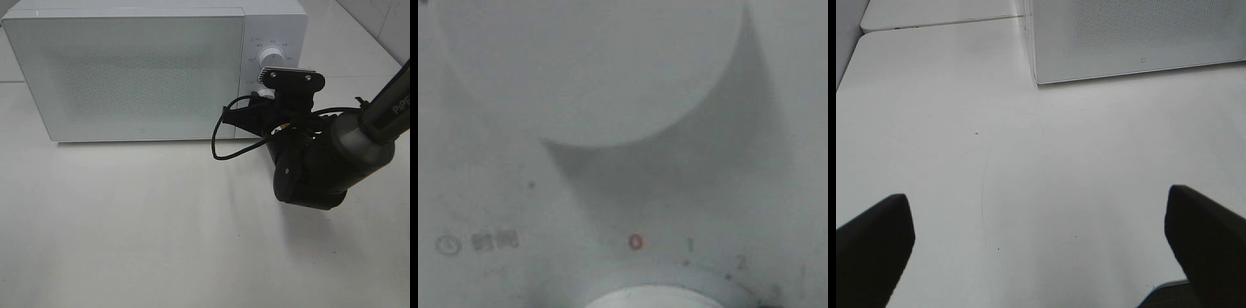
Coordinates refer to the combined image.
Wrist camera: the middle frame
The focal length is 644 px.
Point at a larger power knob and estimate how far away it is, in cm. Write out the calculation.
Position in the image: (587, 22)
Edges: (442, 26), (739, 26)
Apparent size = 739 - 442 = 297 px
Physical size ~ 3.5 cm
Distance = focal length * physical size / apparent size = 644 * 3.5 / 297 = 7.6 cm
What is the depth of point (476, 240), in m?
0.113
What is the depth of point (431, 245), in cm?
11.3
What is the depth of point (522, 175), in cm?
10.6
